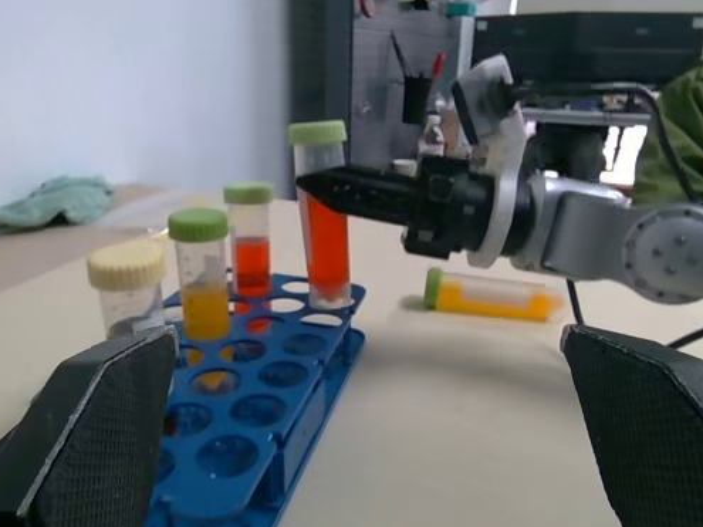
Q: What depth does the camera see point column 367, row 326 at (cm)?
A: ~45.2 centimetres
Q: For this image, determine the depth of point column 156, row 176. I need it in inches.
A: ~37.4 inches
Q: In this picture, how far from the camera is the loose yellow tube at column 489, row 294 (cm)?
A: ~47.6 centimetres
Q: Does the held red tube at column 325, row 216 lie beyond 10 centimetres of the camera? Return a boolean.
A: True
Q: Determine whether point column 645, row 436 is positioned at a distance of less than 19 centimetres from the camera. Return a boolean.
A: True
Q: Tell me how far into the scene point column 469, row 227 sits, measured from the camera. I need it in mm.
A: ~335 millimetres
